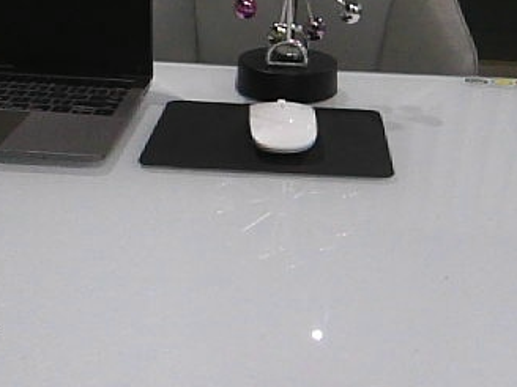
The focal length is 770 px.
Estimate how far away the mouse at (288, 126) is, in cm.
64.4
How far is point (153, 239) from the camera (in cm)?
51.7
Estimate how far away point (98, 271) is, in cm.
48.1
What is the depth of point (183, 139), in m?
0.674
